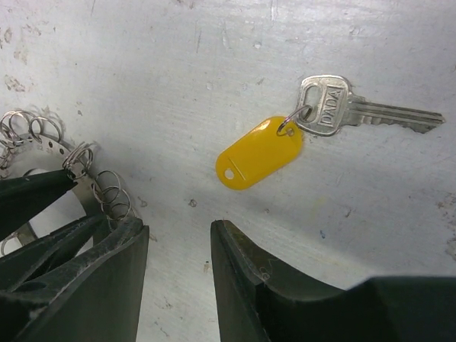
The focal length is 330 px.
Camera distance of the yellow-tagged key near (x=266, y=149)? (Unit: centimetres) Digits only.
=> 15.7
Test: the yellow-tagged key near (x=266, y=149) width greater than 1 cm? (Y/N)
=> Y
